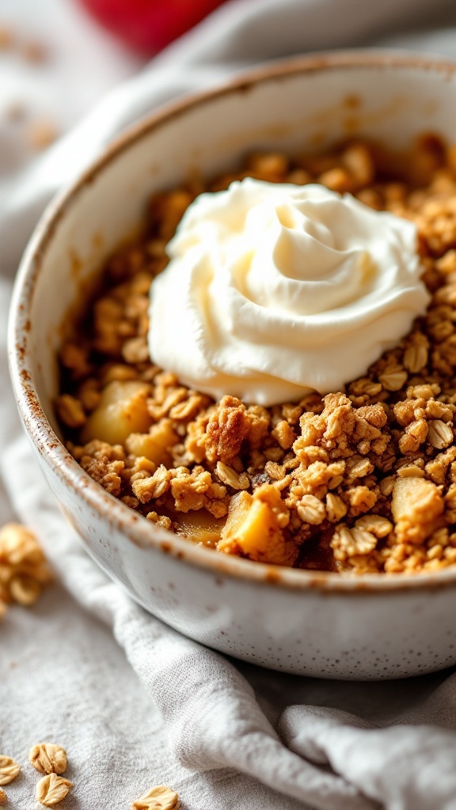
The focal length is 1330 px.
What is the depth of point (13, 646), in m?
0.37
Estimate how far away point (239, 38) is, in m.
0.46
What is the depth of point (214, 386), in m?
0.35
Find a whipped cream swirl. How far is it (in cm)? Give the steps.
Pixel: (283, 293)
Edge pixels: (151, 322), (419, 261)
Span in the image = sqrt((419 - 151)**2 + (322 - 261)**2) = 275 px
Real span ~ 7.3 cm
Depth = focal length * real span / span in the image = 1330 * 7.3 / 275 = 35.3 cm
